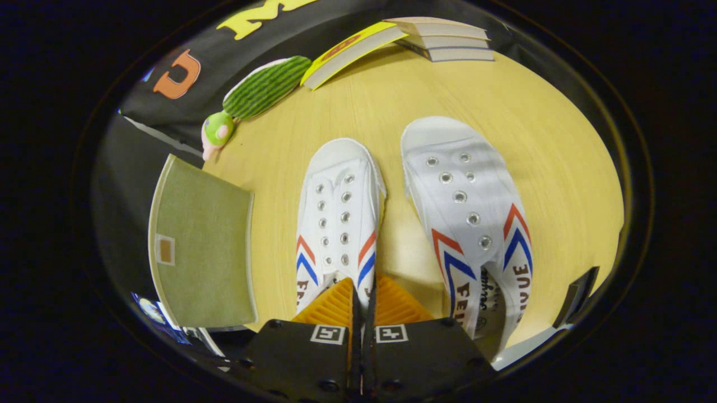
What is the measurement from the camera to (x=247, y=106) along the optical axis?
0.350m

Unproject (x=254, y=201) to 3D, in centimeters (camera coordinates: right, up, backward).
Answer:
(-20.0, 1.4, -29.4)

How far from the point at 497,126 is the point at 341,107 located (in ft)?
0.782

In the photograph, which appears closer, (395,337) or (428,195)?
(395,337)

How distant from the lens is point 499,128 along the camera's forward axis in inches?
5.82

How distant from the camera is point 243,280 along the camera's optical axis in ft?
0.758

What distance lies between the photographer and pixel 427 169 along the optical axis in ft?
0.436

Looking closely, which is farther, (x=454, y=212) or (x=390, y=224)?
(x=390, y=224)

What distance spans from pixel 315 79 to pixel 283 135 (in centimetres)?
17.3

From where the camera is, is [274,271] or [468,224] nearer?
[468,224]

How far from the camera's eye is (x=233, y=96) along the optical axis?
29.9cm

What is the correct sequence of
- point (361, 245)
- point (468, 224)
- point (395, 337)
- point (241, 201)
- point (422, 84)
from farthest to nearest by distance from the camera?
point (241, 201)
point (422, 84)
point (361, 245)
point (468, 224)
point (395, 337)

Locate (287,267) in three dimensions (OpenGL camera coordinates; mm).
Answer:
(-105, -93, -222)

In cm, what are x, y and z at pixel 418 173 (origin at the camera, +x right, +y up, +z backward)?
(4.1, 3.0, -13.5)

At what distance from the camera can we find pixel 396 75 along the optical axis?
237mm

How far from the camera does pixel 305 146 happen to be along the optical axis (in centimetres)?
27.0

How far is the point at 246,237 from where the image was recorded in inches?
10.29

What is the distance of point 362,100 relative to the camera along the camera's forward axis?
248 mm

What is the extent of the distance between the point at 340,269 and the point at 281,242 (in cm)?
13.9

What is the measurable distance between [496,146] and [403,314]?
19.6 cm

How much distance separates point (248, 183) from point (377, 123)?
11.15 inches

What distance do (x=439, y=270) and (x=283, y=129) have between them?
38.7 cm

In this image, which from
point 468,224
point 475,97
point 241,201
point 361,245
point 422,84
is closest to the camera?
point 468,224
